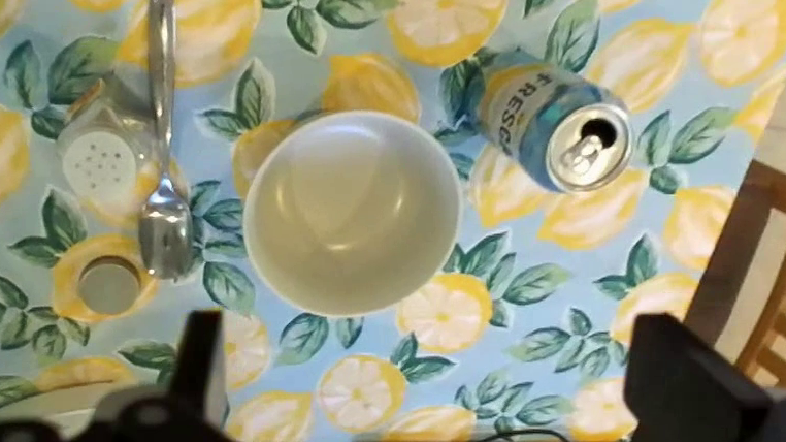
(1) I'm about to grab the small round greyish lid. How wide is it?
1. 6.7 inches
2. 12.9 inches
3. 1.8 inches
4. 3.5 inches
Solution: 3
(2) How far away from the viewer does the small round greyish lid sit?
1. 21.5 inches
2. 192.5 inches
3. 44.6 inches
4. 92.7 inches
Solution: 1
